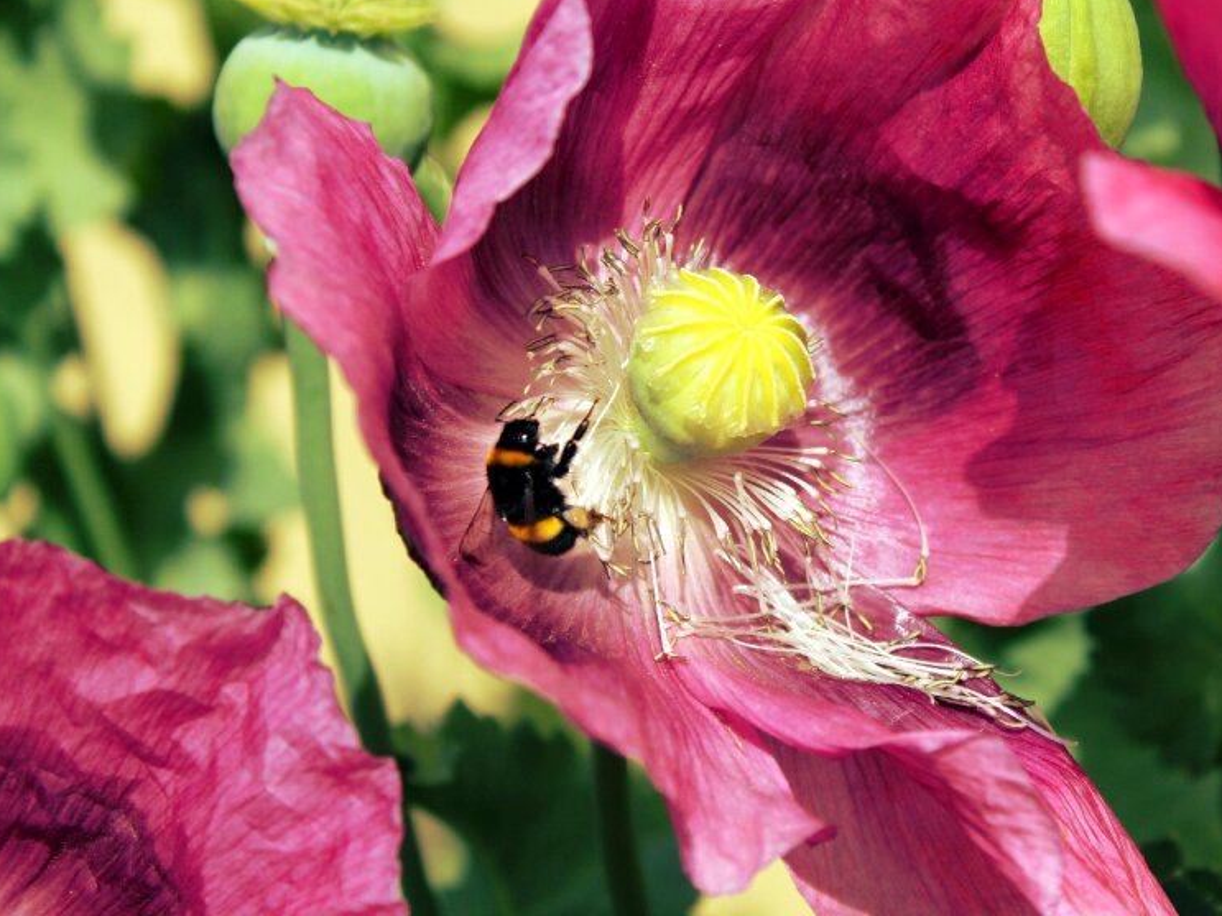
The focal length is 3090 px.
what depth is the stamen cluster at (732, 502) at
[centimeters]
Looking through the camera, the stamen cluster at (732, 502) is about 38.0 cm away.
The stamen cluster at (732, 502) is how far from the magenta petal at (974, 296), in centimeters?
From the magenta petal at (974, 296) to the stamen cluster at (732, 502) it is 4.1 cm.
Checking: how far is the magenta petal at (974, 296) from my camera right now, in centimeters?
The magenta petal at (974, 296) appears at a camera distance of 36.4 cm.
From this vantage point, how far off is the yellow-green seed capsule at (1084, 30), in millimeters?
From the viewpoint of this photo, the yellow-green seed capsule at (1084, 30) is 343 mm away.
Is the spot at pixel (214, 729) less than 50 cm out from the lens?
yes
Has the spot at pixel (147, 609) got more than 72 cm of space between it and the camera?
no
